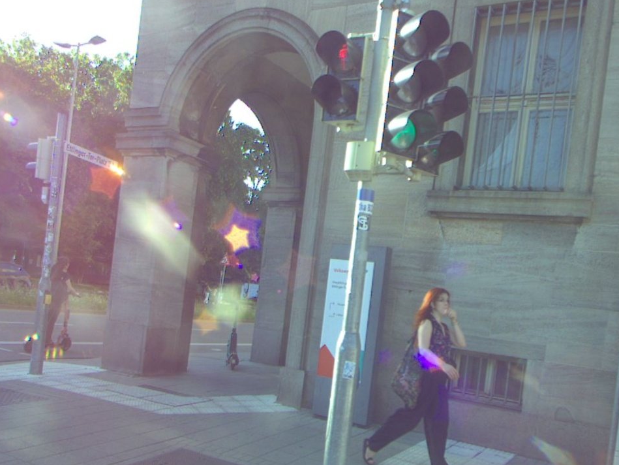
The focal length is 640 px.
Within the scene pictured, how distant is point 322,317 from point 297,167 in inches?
221

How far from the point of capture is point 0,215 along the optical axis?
38.9m

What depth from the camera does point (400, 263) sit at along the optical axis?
740 centimetres

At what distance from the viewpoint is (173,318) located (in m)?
9.65

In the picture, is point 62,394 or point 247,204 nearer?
point 62,394

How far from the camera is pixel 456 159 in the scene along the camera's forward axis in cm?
415

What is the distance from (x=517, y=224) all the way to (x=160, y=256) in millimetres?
5067

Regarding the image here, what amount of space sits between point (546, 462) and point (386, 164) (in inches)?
156

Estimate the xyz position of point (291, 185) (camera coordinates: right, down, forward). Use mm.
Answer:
(-368, -892, 12993)

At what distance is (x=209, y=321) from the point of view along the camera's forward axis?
26.6 meters

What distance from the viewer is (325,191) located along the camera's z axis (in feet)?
26.3

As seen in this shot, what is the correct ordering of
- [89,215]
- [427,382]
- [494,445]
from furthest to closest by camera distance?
[89,215] > [494,445] > [427,382]

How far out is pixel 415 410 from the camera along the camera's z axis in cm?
545

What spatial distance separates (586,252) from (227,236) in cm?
5275

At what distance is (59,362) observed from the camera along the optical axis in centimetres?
1054

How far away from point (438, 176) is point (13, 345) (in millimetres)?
10575

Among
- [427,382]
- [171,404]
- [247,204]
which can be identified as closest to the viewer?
[427,382]

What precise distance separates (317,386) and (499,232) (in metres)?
2.73

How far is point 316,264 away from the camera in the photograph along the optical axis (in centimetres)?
794

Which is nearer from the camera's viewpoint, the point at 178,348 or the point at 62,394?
the point at 62,394

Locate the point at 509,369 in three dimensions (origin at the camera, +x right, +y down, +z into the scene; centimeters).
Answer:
(214, 141, 681)

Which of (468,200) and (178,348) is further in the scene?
(178,348)

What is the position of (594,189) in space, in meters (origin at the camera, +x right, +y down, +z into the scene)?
(2.81, -0.40, 6.47)
